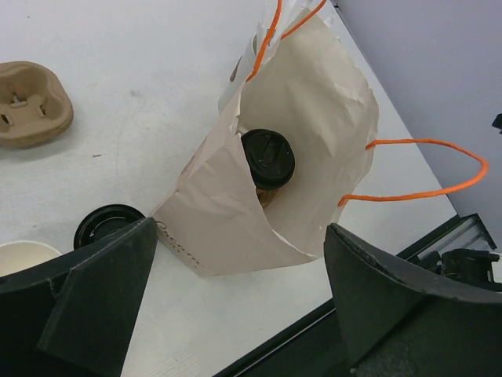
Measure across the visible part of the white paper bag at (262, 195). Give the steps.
Physical size ≈ 29.8 cm
Opposite edges: (209, 275), (353, 63)
Size in pixels = √((353 − 209)² + (275 − 63)²) = 256 px
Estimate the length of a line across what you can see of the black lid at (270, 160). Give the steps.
Physical size ≈ 8.4 cm
Opposite edges: (261, 129), (279, 187)
Size in pixels = √((279 − 261)² + (187 − 129)²) = 61 px
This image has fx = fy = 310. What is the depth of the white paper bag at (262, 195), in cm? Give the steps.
Depth = focal length × physical size / size in pixels = 310 × 29.8 / 256 = 36.1 cm
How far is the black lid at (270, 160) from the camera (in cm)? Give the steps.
Depth = focal length × physical size / size in pixels = 310 × 8.4 / 61 = 42.7 cm
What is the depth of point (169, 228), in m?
0.378
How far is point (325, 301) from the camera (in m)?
0.513
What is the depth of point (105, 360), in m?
0.100
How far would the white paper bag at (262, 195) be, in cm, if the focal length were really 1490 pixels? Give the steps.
Depth = focal length × physical size / size in pixels = 1490 × 29.8 / 256 = 173.4 cm
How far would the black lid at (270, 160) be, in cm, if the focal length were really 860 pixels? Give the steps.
Depth = focal length × physical size / size in pixels = 860 × 8.4 / 61 = 118.4 cm
